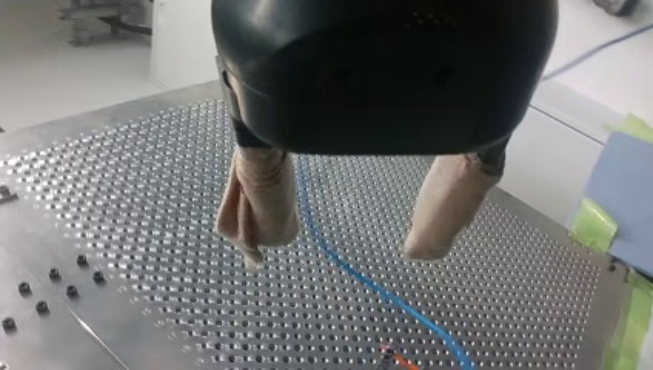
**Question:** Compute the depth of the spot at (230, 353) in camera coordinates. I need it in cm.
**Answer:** 48.6

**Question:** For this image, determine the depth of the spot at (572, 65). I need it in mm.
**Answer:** 1063

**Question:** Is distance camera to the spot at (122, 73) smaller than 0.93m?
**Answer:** no

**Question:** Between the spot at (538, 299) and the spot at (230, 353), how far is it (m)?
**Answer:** 0.462

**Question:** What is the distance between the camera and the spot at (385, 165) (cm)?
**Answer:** 86.3

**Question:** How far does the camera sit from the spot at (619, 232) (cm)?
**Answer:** 88.1

